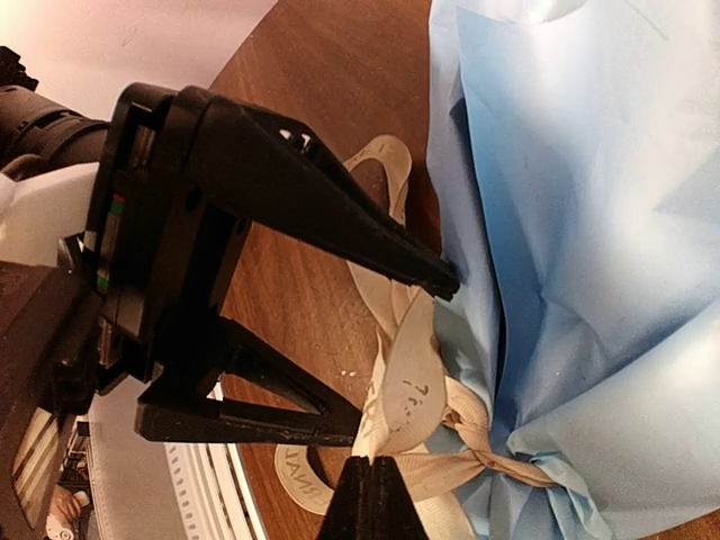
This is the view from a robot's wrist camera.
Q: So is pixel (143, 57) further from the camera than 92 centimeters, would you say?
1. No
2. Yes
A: 1. No
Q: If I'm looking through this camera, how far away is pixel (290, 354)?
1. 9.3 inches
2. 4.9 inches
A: 1. 9.3 inches
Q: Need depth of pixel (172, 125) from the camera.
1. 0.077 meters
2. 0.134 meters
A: 1. 0.077 meters
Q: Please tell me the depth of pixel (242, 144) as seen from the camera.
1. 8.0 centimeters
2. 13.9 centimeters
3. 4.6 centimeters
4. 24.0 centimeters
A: 1. 8.0 centimeters
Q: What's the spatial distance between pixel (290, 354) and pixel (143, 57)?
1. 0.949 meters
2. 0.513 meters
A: 2. 0.513 meters
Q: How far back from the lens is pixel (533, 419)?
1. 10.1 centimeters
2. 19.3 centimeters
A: 1. 10.1 centimeters
